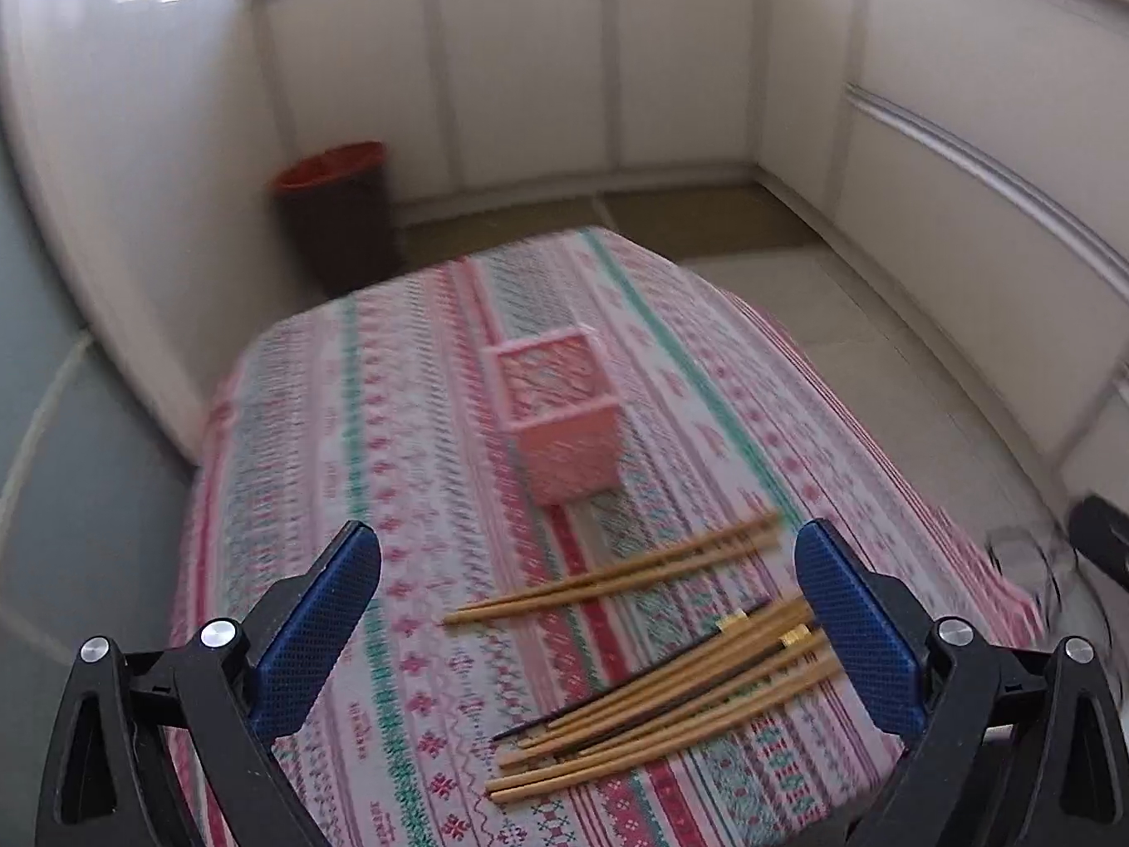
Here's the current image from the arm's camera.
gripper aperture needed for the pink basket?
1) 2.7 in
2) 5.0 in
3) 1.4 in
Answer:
1
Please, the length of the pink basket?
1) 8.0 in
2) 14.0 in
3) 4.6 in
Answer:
3
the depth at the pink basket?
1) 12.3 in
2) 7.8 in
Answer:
1
